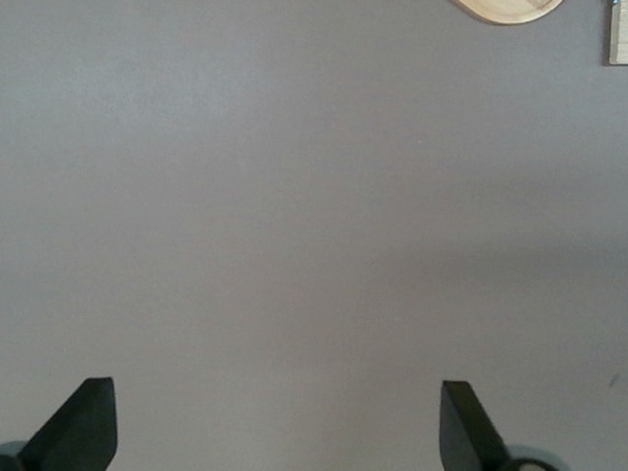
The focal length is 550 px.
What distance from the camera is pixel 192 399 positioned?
672 millimetres

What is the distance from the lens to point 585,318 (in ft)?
2.08

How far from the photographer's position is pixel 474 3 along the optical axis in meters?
0.56

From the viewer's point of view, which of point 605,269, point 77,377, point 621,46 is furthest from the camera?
point 77,377

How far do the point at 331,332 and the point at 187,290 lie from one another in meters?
0.17

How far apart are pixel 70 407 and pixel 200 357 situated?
0.54 metres

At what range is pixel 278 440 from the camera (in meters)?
0.68

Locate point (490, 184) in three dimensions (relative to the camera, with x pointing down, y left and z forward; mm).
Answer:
(-57, -195, 607)

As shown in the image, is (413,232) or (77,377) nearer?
(413,232)

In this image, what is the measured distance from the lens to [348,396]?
664 millimetres

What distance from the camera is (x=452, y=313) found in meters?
0.64

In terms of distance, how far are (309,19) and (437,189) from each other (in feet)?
0.76

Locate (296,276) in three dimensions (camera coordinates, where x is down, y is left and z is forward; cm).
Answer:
(4.7, 2.0, 63.6)

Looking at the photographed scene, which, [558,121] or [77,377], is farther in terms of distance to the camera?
[77,377]

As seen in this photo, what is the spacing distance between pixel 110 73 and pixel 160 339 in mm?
310

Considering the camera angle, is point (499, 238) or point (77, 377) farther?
point (77, 377)

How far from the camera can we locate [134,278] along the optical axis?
643 mm

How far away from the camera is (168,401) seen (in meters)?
0.67

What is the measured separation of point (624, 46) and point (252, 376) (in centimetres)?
54.5

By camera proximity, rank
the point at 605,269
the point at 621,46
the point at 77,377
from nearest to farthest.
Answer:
1. the point at 621,46
2. the point at 605,269
3. the point at 77,377

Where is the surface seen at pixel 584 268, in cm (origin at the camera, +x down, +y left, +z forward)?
(3.7, -30.4, 62.2)

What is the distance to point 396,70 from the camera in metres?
0.59

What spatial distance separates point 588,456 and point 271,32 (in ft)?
2.02
